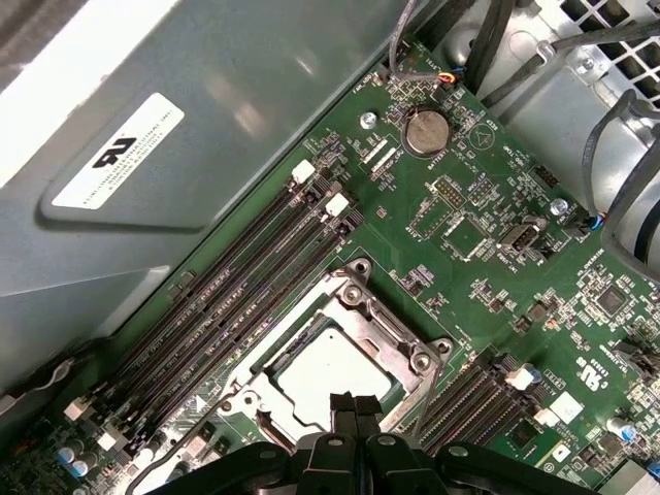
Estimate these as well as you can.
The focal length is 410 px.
Locate the cpu cover with one point.
(397, 334)
